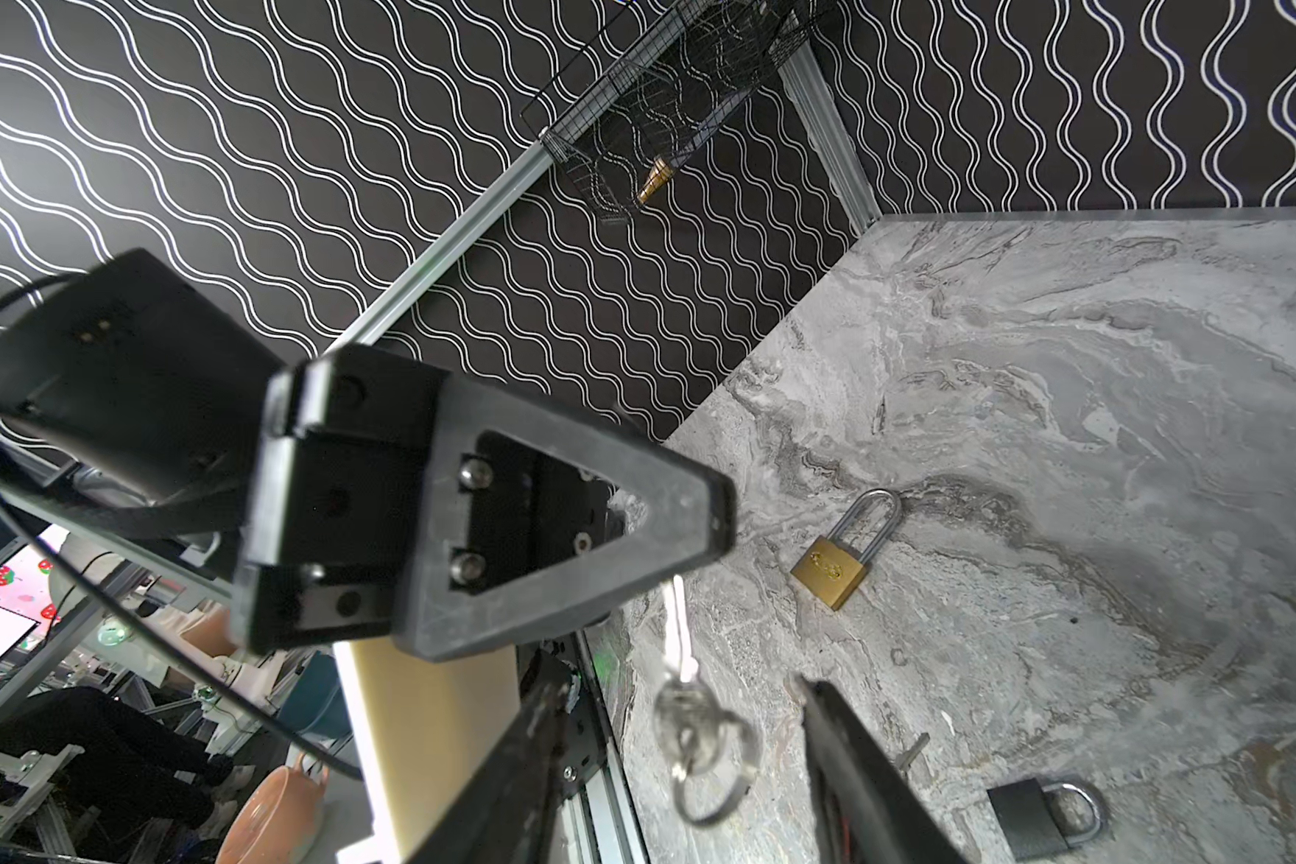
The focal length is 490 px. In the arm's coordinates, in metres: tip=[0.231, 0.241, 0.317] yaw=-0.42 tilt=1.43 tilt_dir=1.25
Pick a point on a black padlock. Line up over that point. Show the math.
Black padlock: at (1040, 818)
Where the gripper would land: below the picture
Gap right in the picture: about 0.037 m
Gap up in the picture: about 0.050 m
Picture right, in the arm's axes = (cos(yaw), sin(yaw)) = (cos(-0.42), sin(-0.42)) = (0.913, -0.408)
Picture up, in the arm's axes = (-sin(yaw), cos(yaw)) = (0.408, 0.913)
Move = gap right * picture right + gap up * picture up = 0.037 * (0.913, -0.408) + 0.050 * (0.408, 0.913) = (0.054, 0.031) m
New position = tip + move = (0.231, 0.241) + (0.054, 0.031) = (0.285, 0.272) m
Distance to move = sqrt(0.054^2 + 0.031^2) = 0.062 m
Lined up before moving (within 0.02 m)? 0.062 >= 0.02, so no
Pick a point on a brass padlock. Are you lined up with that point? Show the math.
Brass padlock: at (834, 569)
Where the gripper would land: below the picture
Gap right in the picture: about -0.031 m
Gap up in the picture: about 0.236 m
Picture right, in the arm's axes = (cos(yaw), sin(yaw)) = (cos(-0.42), sin(-0.42)) = (0.913, -0.408)
Picture up, in the arm's axes = (-sin(yaw), cos(yaw)) = (0.408, 0.913)
Move = gap right * picture right + gap up * picture up = -0.031 * (0.913, -0.408) + 0.236 * (0.408, 0.913) = (0.068, 0.228) m
New position = tip + move = (0.231, 0.241) + (0.068, 0.228) = (0.299, 0.469) m
Distance to move = sqrt(0.068^2 + 0.228^2) = 0.238 m
Lined up (within 0.02 m)? 0.238 >= 0.02, so no
